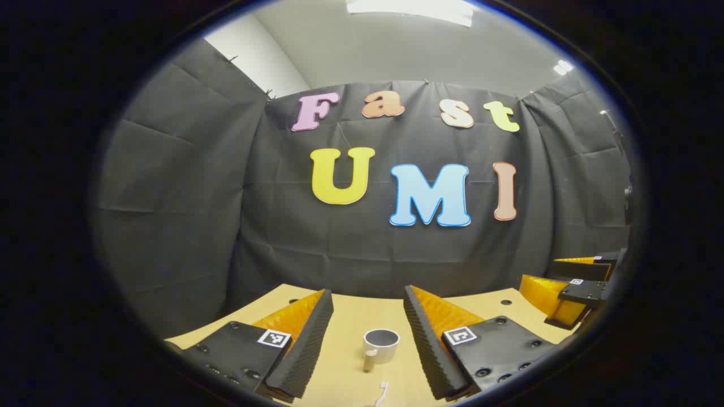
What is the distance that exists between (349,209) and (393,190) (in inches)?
5.88

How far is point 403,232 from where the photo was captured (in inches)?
20.31

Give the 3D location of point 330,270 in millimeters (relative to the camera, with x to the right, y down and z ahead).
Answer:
(-103, 225, 538)

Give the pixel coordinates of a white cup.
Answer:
(380,345)

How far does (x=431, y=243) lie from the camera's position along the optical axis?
0.506 metres

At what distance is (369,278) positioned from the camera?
524 mm

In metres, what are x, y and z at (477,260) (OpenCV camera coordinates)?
(0.382, 0.197, 0.493)

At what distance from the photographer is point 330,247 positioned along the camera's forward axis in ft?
1.771

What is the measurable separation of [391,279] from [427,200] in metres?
0.294

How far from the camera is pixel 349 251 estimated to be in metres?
0.536

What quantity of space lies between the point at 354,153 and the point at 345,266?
0.404m

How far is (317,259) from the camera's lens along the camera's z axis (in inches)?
21.63

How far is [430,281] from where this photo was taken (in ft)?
1.641

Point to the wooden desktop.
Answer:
(350, 316)

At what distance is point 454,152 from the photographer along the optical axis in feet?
1.646

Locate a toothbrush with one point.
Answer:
(382, 390)

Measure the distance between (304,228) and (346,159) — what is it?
0.949ft
